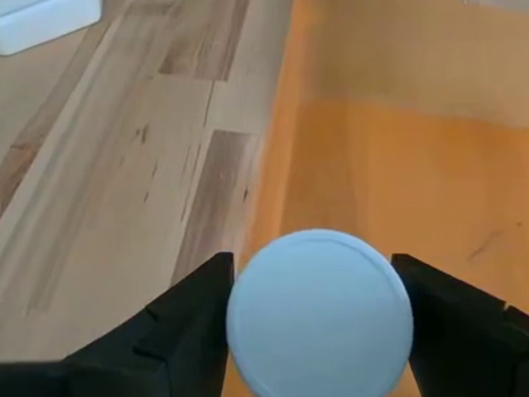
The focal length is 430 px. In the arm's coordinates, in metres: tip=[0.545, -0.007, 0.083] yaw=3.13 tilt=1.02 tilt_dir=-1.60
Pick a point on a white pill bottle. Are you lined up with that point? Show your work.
White pill bottle: pixel (319, 325)
Spot straight below the gripper: (292, 364)
Offset right in the image ≈ -0.003 m
Offset up in the image ≈ -0.022 m (measured in the arm's xy plane; from this camera angle, the point appears above the landing spot)
Image right, in the arm's axes = (cos(yaw), sin(yaw)) = (cos(3.13), sin(3.13)) = (-1.000, 0.012)
Image up, in the arm's axes = (-sin(yaw), cos(yaw)) = (-0.012, -1.000)
Move = offset right × image right + offset up × image up = -0.003 × (-1.000, 0.012) + (-0.022) × (-0.012, -1.000) = (0.003, 0.022) m
Target = tip + move = (0.545, -0.007) + (0.003, 0.022) = (0.548, 0.015) m
Length of the move = √(0.003² + 0.022²) = 0.022 m
Lined up (within 0.02 m)? 0.022 ≥ 0.02, so no
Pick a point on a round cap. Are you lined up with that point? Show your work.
Round cap: pixel (319, 274)
Spot straight below the gripper: (292, 364)
Offset right in the image ≈ -0.003 m
Offset up in the image ≈ -0.013 m (measured in the arm's xy plane; from this camera angle, the point appears above the landing spot)
Image right, in the arm's axes = (cos(yaw), sin(yaw)) = (cos(3.13), sin(3.13)) = (-1.000, 0.012)
Image up, in the arm's axes = (-sin(yaw), cos(yaw)) = (-0.012, -1.000)
Move = offset right × image right + offset up × image up = -0.003 × (-1.000, 0.012) + (-0.013) × (-0.012, -1.000) = (0.003, 0.013) m
Target = tip + move = (0.545, -0.007) + (0.003, 0.013) = (0.548, 0.006) m
Length of the move = √(0.003² + 0.013²) = 0.013 m
Lined up (within 0.02 m)? 0.013 < 0.02, so yes
